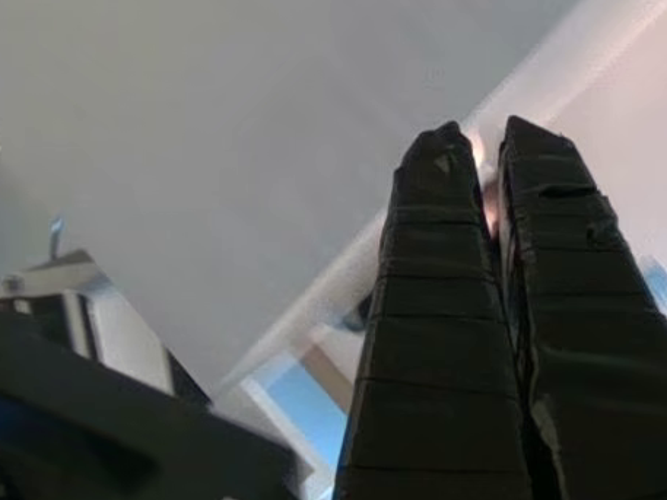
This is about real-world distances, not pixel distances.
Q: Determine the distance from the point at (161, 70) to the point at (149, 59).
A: Roughly 0.2 inches.
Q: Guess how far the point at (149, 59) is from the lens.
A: Roughly 10.0 inches.
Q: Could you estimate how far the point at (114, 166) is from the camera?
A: Roughly 10.4 inches.
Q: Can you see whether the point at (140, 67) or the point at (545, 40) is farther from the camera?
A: The point at (140, 67).
